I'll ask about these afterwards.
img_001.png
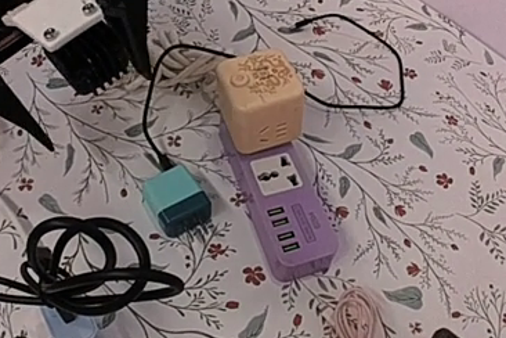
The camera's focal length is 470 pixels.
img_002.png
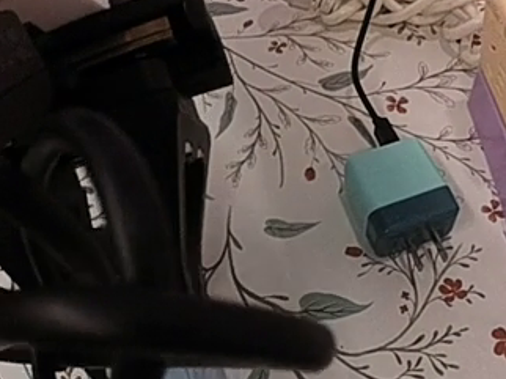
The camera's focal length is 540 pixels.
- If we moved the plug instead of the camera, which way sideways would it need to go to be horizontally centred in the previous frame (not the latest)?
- Right.
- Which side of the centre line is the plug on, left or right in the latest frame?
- Right.
